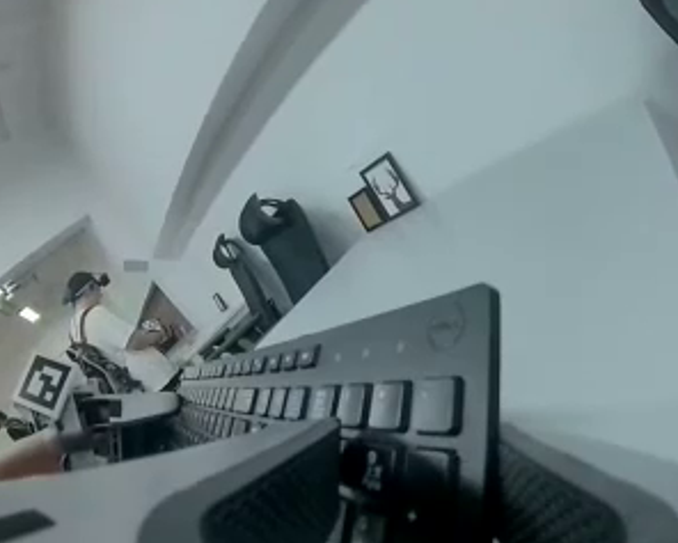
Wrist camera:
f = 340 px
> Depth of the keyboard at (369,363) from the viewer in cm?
Approximately 12.7 cm.
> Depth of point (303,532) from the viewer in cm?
Approximately 9.3 cm.
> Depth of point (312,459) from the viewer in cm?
Approximately 10.1 cm.
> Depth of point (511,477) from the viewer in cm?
Approximately 7.7 cm.
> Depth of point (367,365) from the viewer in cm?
Approximately 12.7 cm.
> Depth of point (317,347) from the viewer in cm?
Approximately 15.3 cm.
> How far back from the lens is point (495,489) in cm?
Approximately 8.1 cm.
